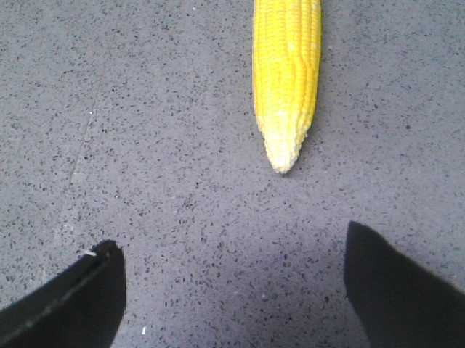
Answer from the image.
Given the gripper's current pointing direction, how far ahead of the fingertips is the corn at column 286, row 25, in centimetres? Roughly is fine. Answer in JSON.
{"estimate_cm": 17}

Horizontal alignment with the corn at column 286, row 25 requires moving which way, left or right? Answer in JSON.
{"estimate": "right"}

